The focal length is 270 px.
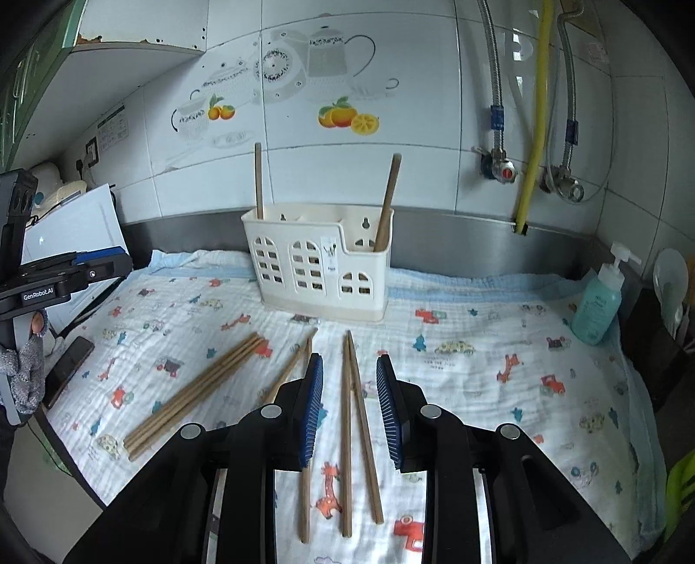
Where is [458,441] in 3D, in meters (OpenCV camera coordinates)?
(0.031, 0.040, 0.061)

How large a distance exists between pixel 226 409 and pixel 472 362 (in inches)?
11.40

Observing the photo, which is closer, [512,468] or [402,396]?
[512,468]

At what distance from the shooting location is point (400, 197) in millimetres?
428

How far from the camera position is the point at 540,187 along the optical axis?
349 mm

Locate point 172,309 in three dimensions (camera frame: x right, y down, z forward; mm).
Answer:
(-307, 25, 401)

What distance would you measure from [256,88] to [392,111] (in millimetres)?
242

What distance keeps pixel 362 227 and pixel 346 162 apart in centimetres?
14.9

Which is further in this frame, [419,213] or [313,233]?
[419,213]

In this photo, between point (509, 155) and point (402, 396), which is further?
point (509, 155)

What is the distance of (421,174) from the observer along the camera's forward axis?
397mm

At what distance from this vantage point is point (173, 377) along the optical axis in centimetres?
28.4

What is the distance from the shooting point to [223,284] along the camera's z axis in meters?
0.462

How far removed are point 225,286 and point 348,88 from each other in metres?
0.406

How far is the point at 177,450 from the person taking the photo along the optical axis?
2.15 inches

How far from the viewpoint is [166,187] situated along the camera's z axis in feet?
1.598

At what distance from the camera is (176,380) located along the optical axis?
281 mm

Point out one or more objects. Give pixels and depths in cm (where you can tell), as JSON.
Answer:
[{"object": "soap bottle", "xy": [602, 300]}, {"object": "cloth-covered worktop", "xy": [486, 318], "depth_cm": 35.5}, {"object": "single chopstick", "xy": [305, 490], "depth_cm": 18.1}, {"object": "tiled wall", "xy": [413, 174], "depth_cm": 40.1}]
